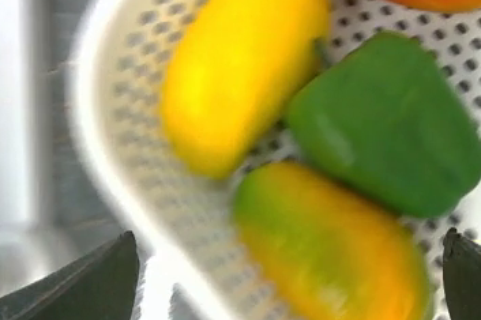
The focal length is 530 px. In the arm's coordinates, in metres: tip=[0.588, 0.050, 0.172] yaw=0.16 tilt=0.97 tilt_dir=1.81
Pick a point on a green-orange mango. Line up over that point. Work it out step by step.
Green-orange mango: at (333, 255)
Where the gripper would land: (314, 242)
Gap right in the image ~ 0.008 m
Gap up in the image ~ -0.005 m
Image right, in the arm's axes = (cos(yaw), sin(yaw)) = (cos(0.16), sin(0.16)) = (0.987, 0.159)
Image up, in the arm's axes = (-sin(yaw), cos(yaw)) = (-0.159, 0.987)
Move = gap right * image right + gap up * image up = 0.008 * (0.987, 0.159) + (-0.005) * (-0.159, 0.987) = (0.009, -0.004) m
Target = tip + move = (0.588, 0.050) + (0.009, -0.004) = (0.597, 0.046) m
Distance to move = sqrt(0.009**2 + (-0.004)**2) = 0.010 m
Lined up before moving (within 0.02 m)? 0.010 < 0.02, so yes
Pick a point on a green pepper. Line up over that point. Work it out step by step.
Green pepper: at (387, 120)
Where the gripper would land: (314, 242)
Gap right in the image ~ 0.033 m
Gap up in the image ~ 0.052 m
Image right, in the arm's axes = (cos(yaw), sin(yaw)) = (cos(0.16), sin(0.16)) = (0.987, 0.159)
Image up, in the arm's axes = (-sin(yaw), cos(yaw)) = (-0.159, 0.987)
Move = gap right * image right + gap up * image up = 0.033 * (0.987, 0.159) + 0.052 * (-0.159, 0.987) = (0.024, 0.057) m
Target = tip + move = (0.588, 0.050) + (0.024, 0.057) = (0.612, 0.107) m
Distance to move = sqrt(0.024**2 + 0.057**2) = 0.062 m
Lined up before moving (within 0.02 m)? 0.062 >= 0.02, so no
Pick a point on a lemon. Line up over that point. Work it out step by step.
Lemon: at (244, 52)
Where the gripper would land: (314, 242)
Gap right in the image ~ -0.031 m
Gap up in the image ~ 0.088 m
Image right, in the arm's axes = (cos(yaw), sin(yaw)) = (cos(0.16), sin(0.16)) = (0.987, 0.159)
Image up, in the arm's axes = (-sin(yaw), cos(yaw)) = (-0.159, 0.987)
Move = gap right * image right + gap up * image up = -0.031 * (0.987, 0.159) + 0.088 * (-0.159, 0.987) = (-0.045, 0.082) m
Target = tip + move = (0.588, 0.050) + (-0.045, 0.082) = (0.543, 0.132) m
Distance to move = sqrt((-0.045)**2 + 0.082**2) = 0.094 m
Lined up before moving (within 0.02 m)? 0.094 >= 0.02, so no
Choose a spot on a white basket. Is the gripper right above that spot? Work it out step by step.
White basket: at (135, 25)
Where the gripper would land: (314, 242)
Gap right in the image ~ -0.079 m
Gap up in the image ~ 0.099 m
Image right, in the arm's axes = (cos(yaw), sin(yaw)) = (cos(0.16), sin(0.16)) = (0.987, 0.159)
Image up, in the arm's axes = (-sin(yaw), cos(yaw)) = (-0.159, 0.987)
Move = gap right * image right + gap up * image up = -0.079 * (0.987, 0.159) + 0.099 * (-0.159, 0.987) = (-0.094, 0.085) m
Target = tip + move = (0.588, 0.050) + (-0.094, 0.085) = (0.494, 0.135) m
Distance to move = sqrt((-0.094)**2 + 0.085**2) = 0.127 m
Lined up (within 0.02 m)? 0.127 >= 0.02, so no
